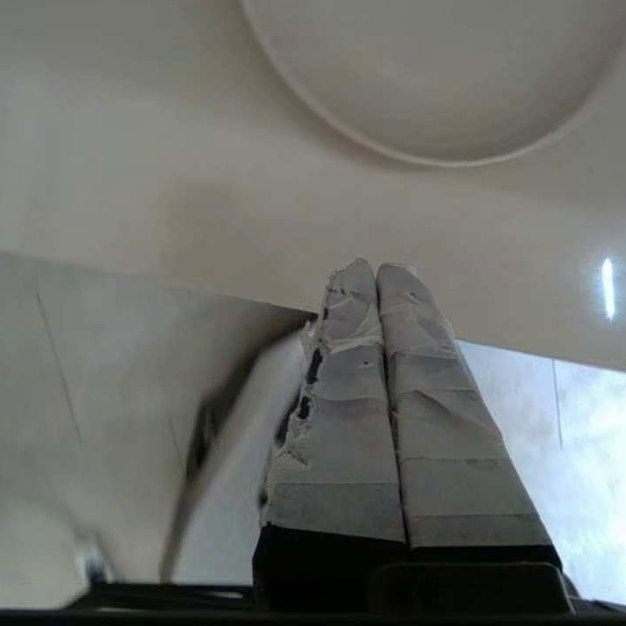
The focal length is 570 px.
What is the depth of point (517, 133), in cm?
28.8
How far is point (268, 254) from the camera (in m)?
0.289
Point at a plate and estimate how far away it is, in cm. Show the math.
Location: (440, 72)
Endpoints: (283, 80), (603, 80)
Size in the image = 603 - 283 = 320 px
Physical size: about 16.1 cm
Distance from the camera = focal length * physical size / size in the image = 570 * 16.1 / 320 = 28.7 cm
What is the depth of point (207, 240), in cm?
28.1
